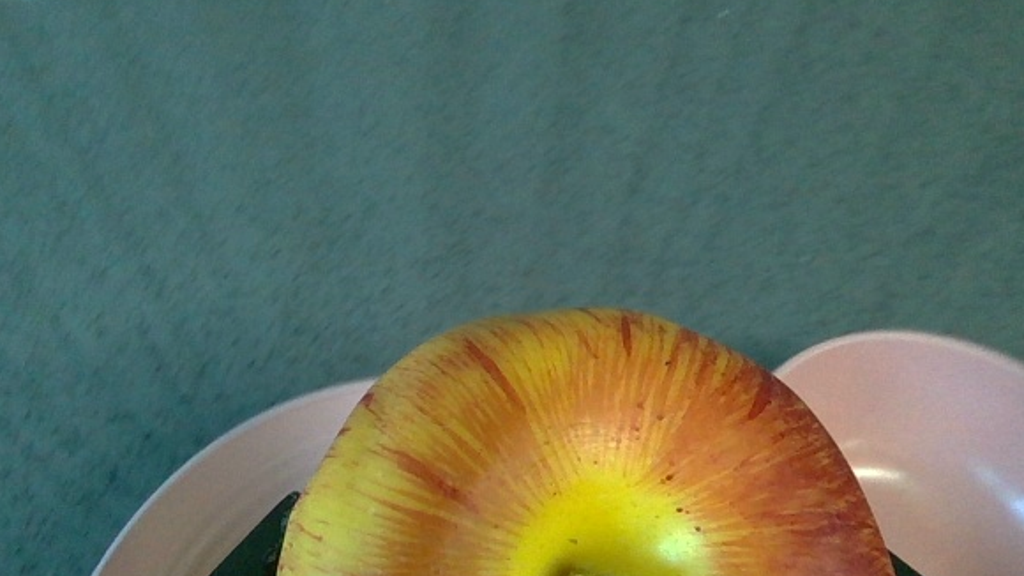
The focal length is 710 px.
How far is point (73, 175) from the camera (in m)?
0.331
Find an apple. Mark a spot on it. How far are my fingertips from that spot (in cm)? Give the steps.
Where the fingertips would meet: at (534, 503), depth ≈ 10.2 cm
Apple: at (588, 548), depth ≈ 6.9 cm
Ahead = object depth - fingertip depth = 6.9 - 10.2 = -3.3 cm
Right of the fingertips ≈ 0.2 cm
Down from the fingertips ≈ -0.2 cm
Total distance = √(ahead² + right² + down²) = √((-3.3)² + 0.2² + (-0.2)²) = 3.3 cm
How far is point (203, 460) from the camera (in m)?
0.223
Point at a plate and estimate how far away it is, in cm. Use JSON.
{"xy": [175, 520], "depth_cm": 21.8}
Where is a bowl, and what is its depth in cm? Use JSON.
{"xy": [952, 433], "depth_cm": 24.0}
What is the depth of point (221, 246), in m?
0.310
